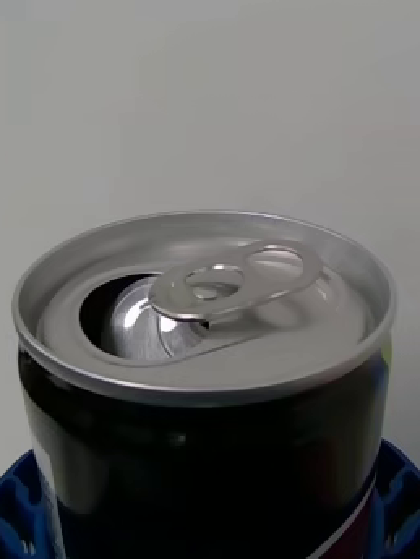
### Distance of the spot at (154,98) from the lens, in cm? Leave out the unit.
21.6

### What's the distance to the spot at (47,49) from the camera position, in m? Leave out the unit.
0.248

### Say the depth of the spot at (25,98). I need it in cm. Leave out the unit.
27.5

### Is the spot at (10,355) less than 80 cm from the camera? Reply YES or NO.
YES

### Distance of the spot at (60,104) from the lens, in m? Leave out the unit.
0.258

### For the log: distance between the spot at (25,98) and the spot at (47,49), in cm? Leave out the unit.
3.3

